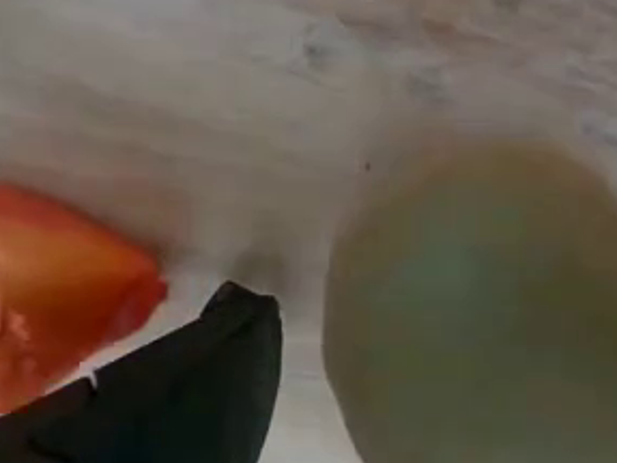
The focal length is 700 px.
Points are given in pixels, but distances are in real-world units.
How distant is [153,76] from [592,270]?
7.0cm

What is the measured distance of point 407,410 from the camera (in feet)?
0.280

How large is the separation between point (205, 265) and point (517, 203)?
2.31 inches

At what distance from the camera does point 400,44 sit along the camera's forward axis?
0.103 meters

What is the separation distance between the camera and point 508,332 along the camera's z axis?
7.9 cm

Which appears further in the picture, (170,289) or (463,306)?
(170,289)

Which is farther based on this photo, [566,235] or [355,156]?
[355,156]

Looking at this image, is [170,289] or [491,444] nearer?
[491,444]

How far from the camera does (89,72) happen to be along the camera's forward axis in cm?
11.1

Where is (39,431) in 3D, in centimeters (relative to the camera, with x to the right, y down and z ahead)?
(-2.4, 1.8, 7.1)

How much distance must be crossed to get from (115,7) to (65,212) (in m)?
0.031

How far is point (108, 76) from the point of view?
0.111 m

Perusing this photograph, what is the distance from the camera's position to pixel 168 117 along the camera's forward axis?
112mm

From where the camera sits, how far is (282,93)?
0.108 metres

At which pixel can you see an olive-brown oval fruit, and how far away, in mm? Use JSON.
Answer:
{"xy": [542, 367], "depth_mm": 79}

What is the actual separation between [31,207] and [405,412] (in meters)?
0.061

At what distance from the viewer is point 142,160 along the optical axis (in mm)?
116

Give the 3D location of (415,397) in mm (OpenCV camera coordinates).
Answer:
(13, 20, 84)
